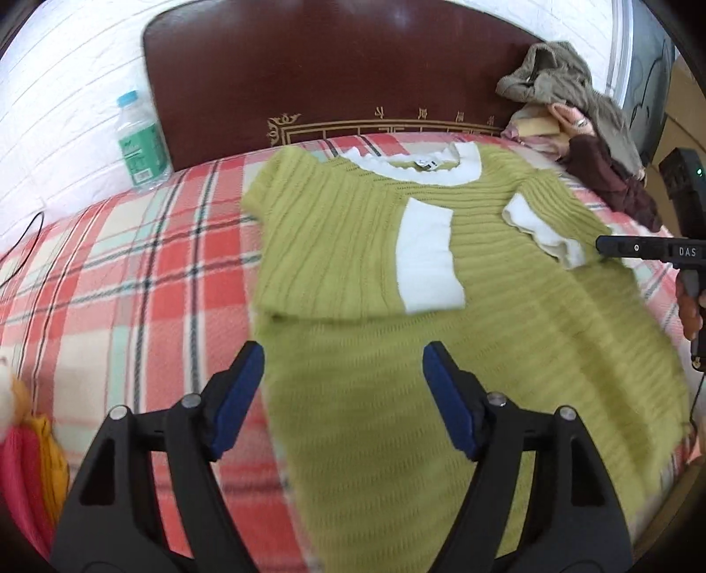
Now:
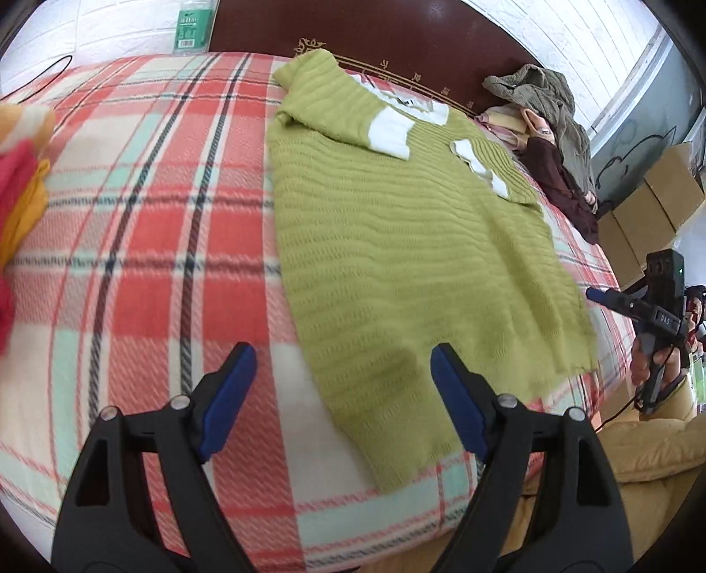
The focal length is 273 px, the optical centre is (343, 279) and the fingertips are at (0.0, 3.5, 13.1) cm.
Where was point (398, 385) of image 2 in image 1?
out of view
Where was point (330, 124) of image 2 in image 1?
[337, 299]
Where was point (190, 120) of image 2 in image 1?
[160, 332]
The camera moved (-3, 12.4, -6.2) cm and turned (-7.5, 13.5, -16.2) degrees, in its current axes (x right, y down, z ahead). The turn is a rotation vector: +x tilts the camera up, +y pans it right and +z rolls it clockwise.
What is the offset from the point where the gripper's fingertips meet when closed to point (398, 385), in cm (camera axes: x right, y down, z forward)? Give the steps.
Same point in image 1: out of view, so can't triangulate
Depth ≈ 12.6 cm
Right of the camera ≈ 2.7 cm
Down from the camera ≈ 5.2 cm
From the fingertips = (right, down, depth) - fingertips = (2.7, 5.2, 12.6) - (0.0, 3.5, 13.1) = (2.7, 1.7, -0.5) cm
If I closed now, would that point be between the fingertips? maybe
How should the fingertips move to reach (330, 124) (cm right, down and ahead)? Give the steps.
Same point in image 1: (337, 299)
Lens distortion: too large to triangulate
Depth ≈ 21.5 cm
Right of the camera ≈ -1.2 cm
Down from the camera ≈ -13.8 cm
From the fingertips = (right, down, depth) - fingertips = (-1.2, -13.8, 21.5) - (0.0, 3.5, 13.1) = (-1.2, -17.3, 8.4) cm
If I closed now, would that point be between the fingertips? no
